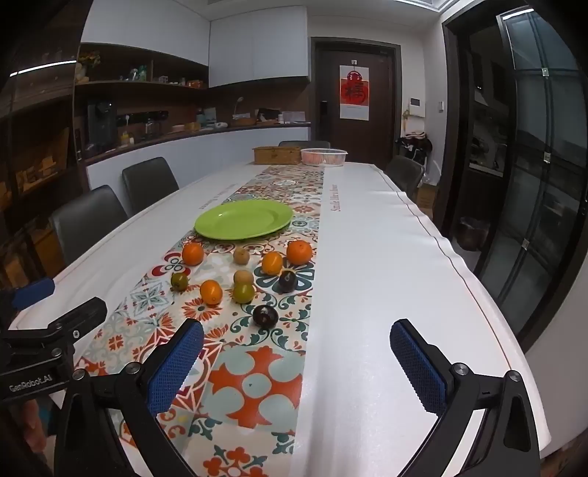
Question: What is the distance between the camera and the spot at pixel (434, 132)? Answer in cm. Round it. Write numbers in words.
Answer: one hundred sixty-nine centimetres

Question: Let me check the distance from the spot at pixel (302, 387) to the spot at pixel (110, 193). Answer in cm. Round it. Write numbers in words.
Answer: one hundred fourteen centimetres

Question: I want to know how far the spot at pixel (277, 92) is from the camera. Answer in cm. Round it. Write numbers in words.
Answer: one hundred ninety-seven centimetres

